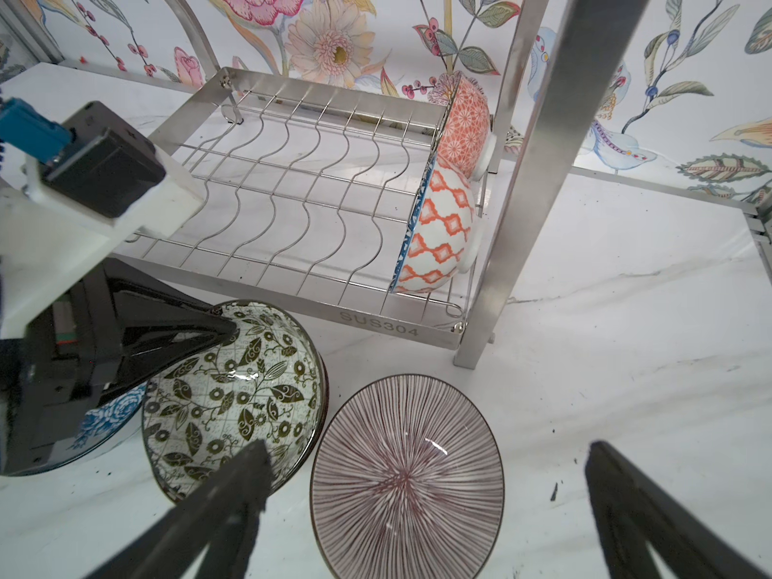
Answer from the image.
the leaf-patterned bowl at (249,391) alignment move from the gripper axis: 133 millimeters to the left; 99 millimeters down.
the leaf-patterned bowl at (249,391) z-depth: 248 millimeters.
